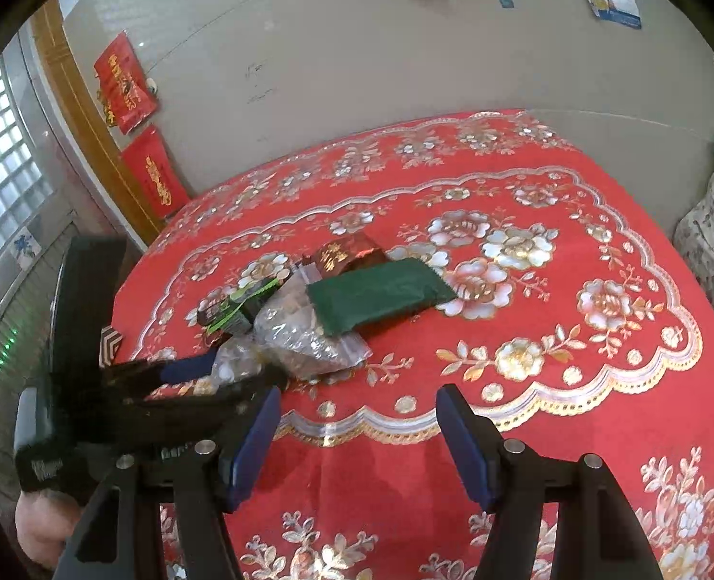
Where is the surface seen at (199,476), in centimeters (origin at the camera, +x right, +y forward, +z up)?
(-4.1, 5.7, -4.7)

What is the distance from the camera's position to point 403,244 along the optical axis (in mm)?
259

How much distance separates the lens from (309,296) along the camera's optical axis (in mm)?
203

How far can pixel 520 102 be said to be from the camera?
46.1 centimetres

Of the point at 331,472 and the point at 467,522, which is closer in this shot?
the point at 467,522

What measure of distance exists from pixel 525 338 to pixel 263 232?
0.321 meters

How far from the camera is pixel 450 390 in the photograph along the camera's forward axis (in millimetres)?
104

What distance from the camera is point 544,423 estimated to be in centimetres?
12.3

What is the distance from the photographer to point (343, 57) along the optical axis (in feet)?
1.477

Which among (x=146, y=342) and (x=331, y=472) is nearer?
(x=331, y=472)

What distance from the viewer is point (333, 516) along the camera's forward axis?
124 mm

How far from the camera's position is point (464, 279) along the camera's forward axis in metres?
0.210

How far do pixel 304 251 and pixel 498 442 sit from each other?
0.262 meters

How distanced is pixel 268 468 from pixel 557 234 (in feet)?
0.934

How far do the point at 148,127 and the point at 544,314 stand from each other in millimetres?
875

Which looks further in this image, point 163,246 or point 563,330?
point 163,246

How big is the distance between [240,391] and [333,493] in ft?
0.254

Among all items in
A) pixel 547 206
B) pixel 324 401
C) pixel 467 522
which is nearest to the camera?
pixel 467 522

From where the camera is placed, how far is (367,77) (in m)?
0.480

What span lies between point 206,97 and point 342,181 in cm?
44.8

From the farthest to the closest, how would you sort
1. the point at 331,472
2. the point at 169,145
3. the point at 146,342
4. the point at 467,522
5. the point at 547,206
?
1. the point at 169,145
2. the point at 146,342
3. the point at 547,206
4. the point at 331,472
5. the point at 467,522

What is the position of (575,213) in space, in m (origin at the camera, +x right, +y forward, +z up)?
(0.209, 0.219, 0.078)

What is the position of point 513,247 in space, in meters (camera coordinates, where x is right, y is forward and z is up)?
(0.127, 0.215, 0.036)
